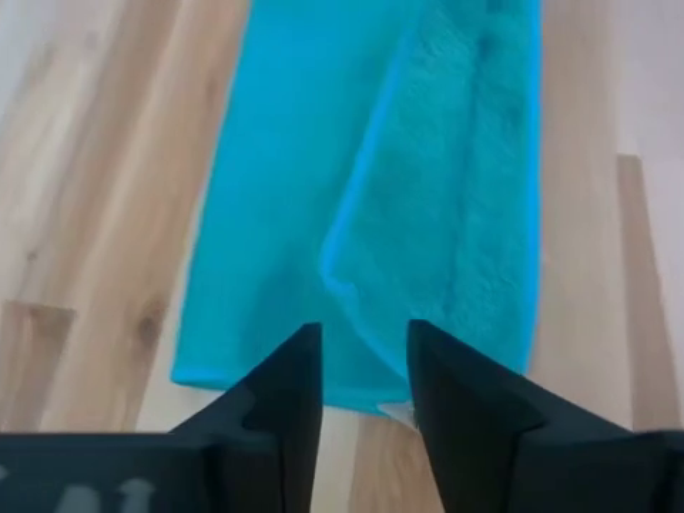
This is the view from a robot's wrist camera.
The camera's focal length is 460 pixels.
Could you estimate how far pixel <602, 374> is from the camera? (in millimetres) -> Close to 164 millimetres.
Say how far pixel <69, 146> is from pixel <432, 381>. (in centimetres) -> It's about 23.2 centimetres.
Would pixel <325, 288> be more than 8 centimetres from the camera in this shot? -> yes
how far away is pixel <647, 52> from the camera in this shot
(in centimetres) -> It's 20.7 centimetres away.
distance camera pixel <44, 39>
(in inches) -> 10.5 inches.
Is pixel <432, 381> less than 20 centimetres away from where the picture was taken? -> yes
